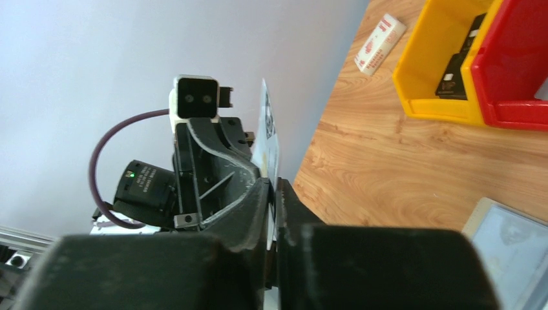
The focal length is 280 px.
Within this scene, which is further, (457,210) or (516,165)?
(457,210)

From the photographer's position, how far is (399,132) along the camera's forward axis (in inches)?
17.52

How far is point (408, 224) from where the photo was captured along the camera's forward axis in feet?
1.191

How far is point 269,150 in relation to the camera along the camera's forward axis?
0.475 ft

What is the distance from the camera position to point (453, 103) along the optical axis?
12.06 inches

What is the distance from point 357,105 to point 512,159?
347mm

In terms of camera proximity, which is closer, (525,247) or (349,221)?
(525,247)

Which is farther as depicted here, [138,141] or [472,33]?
[138,141]

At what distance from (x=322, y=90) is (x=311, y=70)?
0.209 ft

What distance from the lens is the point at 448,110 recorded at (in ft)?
1.052

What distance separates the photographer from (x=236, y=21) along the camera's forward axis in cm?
71.8

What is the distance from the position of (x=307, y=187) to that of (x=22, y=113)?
0.711 metres

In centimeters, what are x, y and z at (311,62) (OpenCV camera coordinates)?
(11.2, -25.3, 77.5)

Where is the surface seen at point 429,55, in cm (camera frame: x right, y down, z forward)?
(21.5, -13.3, 37.3)

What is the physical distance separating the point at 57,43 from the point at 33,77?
0.097 m

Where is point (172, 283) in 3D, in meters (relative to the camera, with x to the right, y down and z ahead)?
(-0.013, 0.017, 0.035)

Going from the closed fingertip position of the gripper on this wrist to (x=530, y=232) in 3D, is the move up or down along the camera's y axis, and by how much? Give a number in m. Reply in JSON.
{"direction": "down", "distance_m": 0.048}

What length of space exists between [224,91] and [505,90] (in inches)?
10.89

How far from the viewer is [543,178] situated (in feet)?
0.807

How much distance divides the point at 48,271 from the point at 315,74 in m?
0.801

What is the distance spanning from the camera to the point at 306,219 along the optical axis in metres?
0.090

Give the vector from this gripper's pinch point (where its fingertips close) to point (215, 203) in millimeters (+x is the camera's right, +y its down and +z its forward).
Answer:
(-39, 23, 74)

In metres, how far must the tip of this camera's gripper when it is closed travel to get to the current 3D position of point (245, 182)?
0.032

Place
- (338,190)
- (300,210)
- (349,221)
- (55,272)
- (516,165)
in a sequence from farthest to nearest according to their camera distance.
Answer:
1. (338,190)
2. (349,221)
3. (516,165)
4. (300,210)
5. (55,272)

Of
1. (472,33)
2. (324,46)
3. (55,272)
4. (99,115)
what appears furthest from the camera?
(324,46)

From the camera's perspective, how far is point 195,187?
0.757 ft

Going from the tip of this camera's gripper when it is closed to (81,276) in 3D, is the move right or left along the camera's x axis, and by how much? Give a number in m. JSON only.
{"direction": "left", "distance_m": 0.016}
